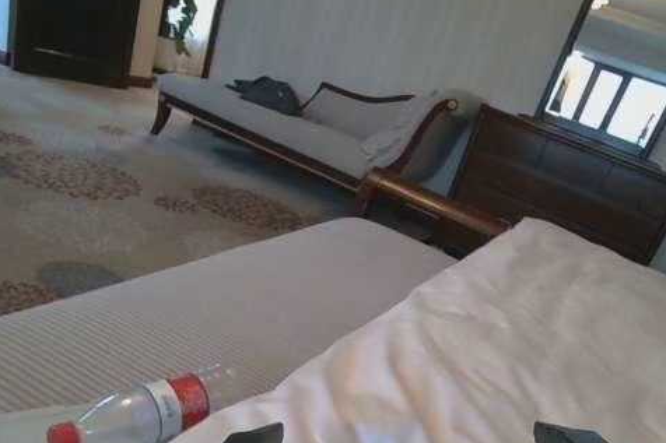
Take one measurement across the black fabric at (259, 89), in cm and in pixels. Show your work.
Real size ≈ 44.3 cm
Edges: (235, 81), (300, 103)
Size in the image = √((300 − 235)² + (103 − 81)²) = 69 px
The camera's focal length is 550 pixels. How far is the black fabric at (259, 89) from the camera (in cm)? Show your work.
Distance = focal length × real size / size in the image = 550 × 44.3 / 69 = 353.1 cm
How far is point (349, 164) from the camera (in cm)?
296.5
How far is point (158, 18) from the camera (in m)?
4.18
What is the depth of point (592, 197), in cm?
278.4
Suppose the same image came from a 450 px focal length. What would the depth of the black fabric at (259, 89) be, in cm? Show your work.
Distance = focal length × real size / size in the image = 450 × 44.3 / 69 = 288.9 cm
